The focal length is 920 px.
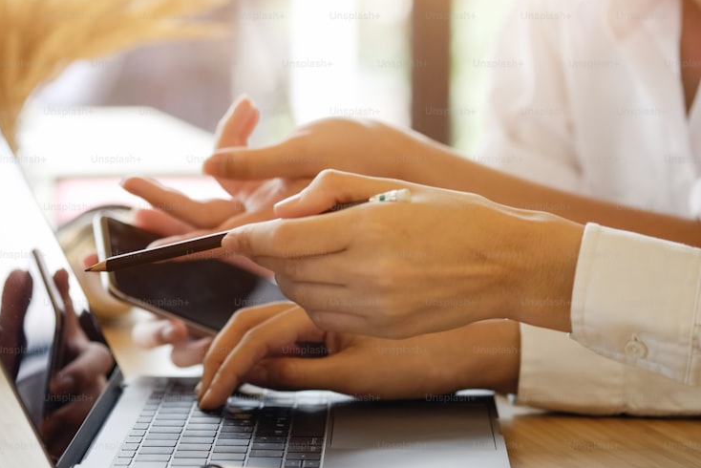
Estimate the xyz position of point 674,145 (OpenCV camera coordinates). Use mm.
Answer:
(463, -127, 1332)

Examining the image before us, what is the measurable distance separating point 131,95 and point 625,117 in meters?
2.45

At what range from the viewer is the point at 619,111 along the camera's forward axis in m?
1.42

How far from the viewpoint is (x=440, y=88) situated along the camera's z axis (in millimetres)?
2825

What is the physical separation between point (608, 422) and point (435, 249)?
0.87ft

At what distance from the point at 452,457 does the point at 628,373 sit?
216 mm

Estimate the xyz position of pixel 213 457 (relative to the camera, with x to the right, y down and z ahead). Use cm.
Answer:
(-10, 17, 70)

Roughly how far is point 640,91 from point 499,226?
765mm

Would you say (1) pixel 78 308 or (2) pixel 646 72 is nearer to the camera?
(1) pixel 78 308

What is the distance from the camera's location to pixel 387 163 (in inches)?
40.9

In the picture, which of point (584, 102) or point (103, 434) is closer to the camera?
point (103, 434)

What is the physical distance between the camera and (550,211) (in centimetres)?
114

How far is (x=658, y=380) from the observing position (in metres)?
0.84

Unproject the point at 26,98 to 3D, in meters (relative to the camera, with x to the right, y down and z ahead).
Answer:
(-0.46, -0.19, 1.28)

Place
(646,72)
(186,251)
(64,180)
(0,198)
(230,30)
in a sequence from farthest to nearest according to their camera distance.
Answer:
(230,30), (64,180), (646,72), (0,198), (186,251)

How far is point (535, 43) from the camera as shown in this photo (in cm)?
143

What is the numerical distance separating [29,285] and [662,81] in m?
0.95

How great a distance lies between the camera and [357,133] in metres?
1.02

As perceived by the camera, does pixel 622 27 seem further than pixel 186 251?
Yes

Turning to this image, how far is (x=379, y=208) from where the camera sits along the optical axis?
68 cm

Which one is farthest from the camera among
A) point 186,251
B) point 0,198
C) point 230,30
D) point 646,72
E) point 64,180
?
point 230,30

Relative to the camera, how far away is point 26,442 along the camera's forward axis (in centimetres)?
77

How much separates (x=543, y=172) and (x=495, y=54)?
21 centimetres
